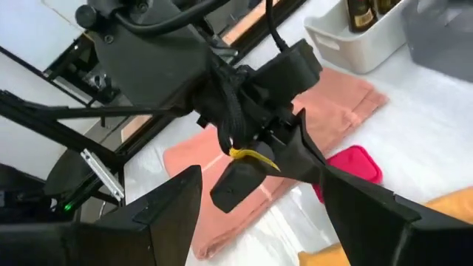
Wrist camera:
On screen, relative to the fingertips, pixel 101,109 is higher.
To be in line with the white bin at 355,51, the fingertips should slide 16 centimetres to the right.
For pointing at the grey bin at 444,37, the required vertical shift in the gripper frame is up.
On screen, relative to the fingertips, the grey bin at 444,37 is higher.
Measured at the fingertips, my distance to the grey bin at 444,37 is 31 centimetres.
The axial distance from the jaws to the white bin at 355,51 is 28 centimetres.
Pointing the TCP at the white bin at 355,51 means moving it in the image up.
